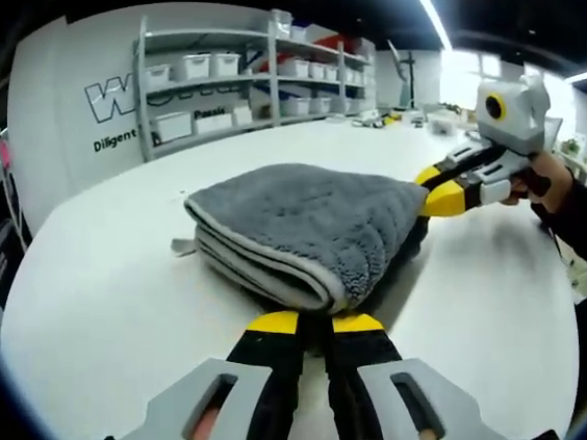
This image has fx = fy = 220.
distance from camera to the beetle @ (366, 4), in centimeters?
I'd need a view that shows the beetle, and this one doesn't.
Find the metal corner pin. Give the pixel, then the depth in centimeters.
I can't answer that: there isn't a metal corner pin in the photo.
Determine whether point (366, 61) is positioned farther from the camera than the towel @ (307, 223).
Yes.
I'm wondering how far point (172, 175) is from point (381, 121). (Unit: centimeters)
The distance is about 96.2 cm.
